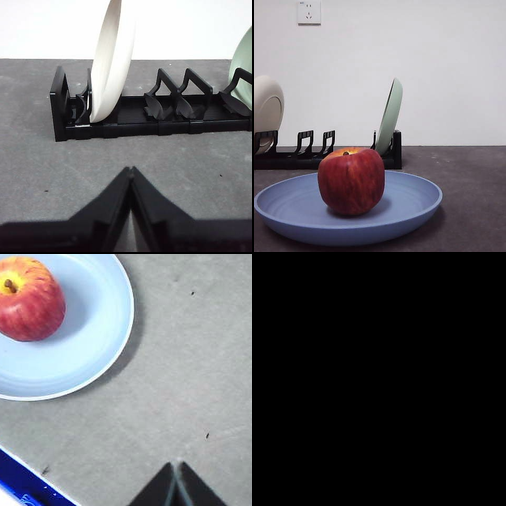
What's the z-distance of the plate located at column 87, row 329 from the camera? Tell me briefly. That's 0.40 m.
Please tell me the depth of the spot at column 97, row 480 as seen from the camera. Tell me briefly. I'd estimate 0.36 m.
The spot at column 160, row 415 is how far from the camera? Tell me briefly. Its depth is about 0.38 m.
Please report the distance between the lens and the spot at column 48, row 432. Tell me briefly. Roughly 0.37 m.
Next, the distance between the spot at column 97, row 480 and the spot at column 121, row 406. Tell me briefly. Best guess: 0.08 m.
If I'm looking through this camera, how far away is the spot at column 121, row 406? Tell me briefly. Its depth is about 0.38 m.
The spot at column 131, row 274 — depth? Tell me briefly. I'd say 0.42 m.
